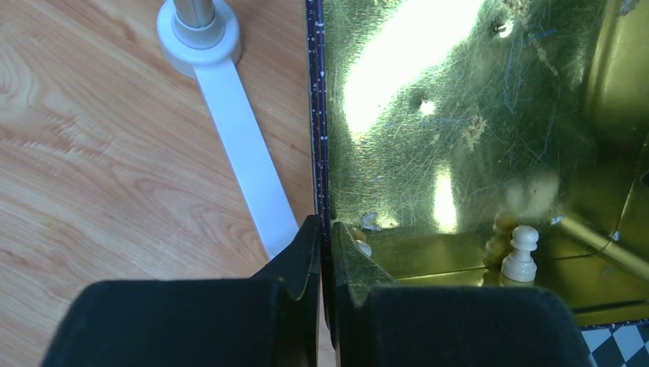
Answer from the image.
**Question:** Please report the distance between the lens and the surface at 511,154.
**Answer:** ~151 mm

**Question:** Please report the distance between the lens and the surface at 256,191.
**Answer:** ~242 mm

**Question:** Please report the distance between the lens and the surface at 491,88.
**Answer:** ~140 mm

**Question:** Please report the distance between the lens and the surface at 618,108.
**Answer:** ~151 mm

